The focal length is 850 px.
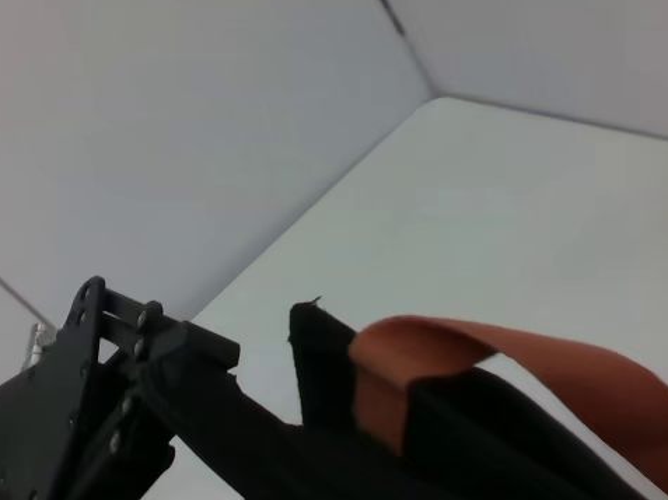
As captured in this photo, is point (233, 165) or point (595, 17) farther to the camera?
point (233, 165)

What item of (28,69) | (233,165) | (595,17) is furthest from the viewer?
(233,165)

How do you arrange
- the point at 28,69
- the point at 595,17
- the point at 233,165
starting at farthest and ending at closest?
the point at 233,165 > the point at 28,69 > the point at 595,17

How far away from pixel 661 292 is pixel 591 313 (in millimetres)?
40

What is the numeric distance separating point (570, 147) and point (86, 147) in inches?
15.03

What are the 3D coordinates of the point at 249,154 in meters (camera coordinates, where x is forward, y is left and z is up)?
(0.765, 0.076, 0.086)

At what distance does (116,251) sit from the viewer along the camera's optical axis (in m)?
0.732

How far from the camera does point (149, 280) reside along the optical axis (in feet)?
2.475

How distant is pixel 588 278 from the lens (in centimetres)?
52.0

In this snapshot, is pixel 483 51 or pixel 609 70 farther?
pixel 483 51

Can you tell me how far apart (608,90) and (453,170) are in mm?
142

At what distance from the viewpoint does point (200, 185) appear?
29.59 inches

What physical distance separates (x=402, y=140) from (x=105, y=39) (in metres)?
0.271

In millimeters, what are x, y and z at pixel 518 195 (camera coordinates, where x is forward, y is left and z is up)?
(619, -135, 40)

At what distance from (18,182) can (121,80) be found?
0.377ft

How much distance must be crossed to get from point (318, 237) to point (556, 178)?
0.711 feet

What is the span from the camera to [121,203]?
722 millimetres

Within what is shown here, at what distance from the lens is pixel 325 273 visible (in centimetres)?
68.5

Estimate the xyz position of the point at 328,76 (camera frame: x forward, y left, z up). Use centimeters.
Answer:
(77.8, 0.5, 15.9)

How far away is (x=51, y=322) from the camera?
72.3cm

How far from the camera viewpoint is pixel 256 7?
726mm

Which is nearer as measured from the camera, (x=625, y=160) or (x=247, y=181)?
(x=625, y=160)

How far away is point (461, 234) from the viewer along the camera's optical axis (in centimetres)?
62.3
